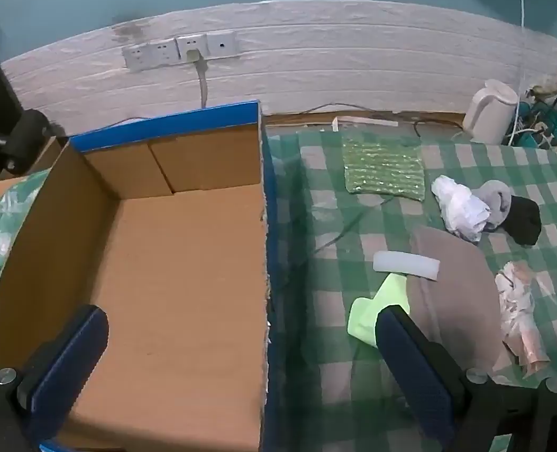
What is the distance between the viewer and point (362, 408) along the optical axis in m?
0.234

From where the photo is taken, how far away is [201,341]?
27.8cm

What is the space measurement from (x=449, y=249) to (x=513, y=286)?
8.4cm

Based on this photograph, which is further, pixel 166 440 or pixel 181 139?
pixel 181 139

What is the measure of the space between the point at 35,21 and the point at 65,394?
1089 mm

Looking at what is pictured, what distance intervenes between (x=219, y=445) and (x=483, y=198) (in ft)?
1.255

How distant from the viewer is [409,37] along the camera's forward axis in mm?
771

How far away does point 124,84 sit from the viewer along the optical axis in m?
0.869

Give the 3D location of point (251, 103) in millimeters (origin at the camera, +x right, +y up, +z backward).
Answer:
(-23, 111, -279)

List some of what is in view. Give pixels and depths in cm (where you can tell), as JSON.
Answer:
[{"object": "black sock", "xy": [526, 219]}, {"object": "empty open cardboard box", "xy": [179, 290], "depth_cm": 31.0}]

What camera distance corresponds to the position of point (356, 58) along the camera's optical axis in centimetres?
84.1

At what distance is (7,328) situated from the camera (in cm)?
19.3

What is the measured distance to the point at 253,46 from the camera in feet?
2.640

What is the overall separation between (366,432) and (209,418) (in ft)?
0.432

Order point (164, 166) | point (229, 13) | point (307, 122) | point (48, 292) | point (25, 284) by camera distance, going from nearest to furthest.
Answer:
point (25, 284) < point (48, 292) < point (164, 166) < point (229, 13) < point (307, 122)

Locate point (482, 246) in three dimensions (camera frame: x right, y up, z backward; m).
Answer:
(0.252, -0.027, -0.343)

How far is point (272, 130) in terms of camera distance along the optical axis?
1.003 m

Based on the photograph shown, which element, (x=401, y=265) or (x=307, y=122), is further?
(x=307, y=122)
